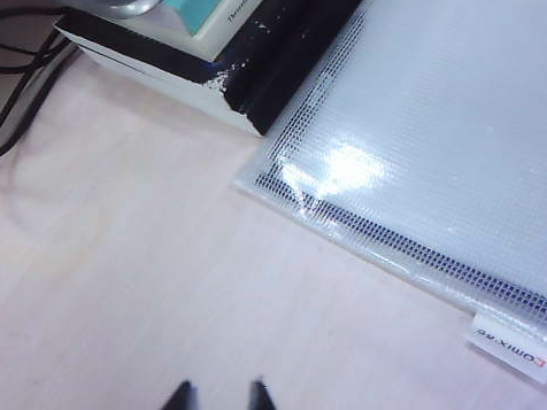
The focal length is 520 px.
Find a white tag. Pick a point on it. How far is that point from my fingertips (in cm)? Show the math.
Where the fingertips would meet: at (221, 399), depth ≈ 9.5 cm
White tag: at (530, 356), depth ≈ 24.6 cm
Forward = object depth - fingertip depth = 24.6 - 9.5 = 15.1 cm
Right of the fingertips ≈ 13.0 cm
Down from the fingertips ≈ 4.0 cm
Total distance = sqrt(forward^2 + right^2 + down^2) = sqrt(15.1^2 + 13.0^2 + 4.0^2) = 20.3 cm
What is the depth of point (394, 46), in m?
0.360
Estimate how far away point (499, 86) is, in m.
0.317
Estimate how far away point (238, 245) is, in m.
0.333
